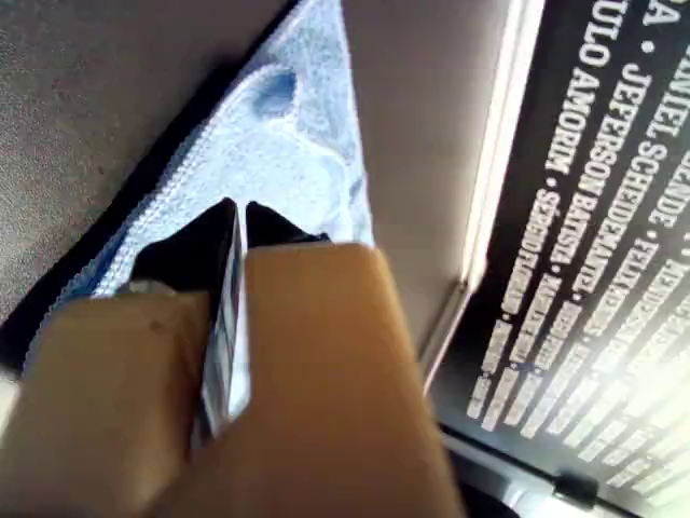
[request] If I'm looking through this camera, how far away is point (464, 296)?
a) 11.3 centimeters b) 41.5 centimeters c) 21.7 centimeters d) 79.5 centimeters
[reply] d) 79.5 centimeters
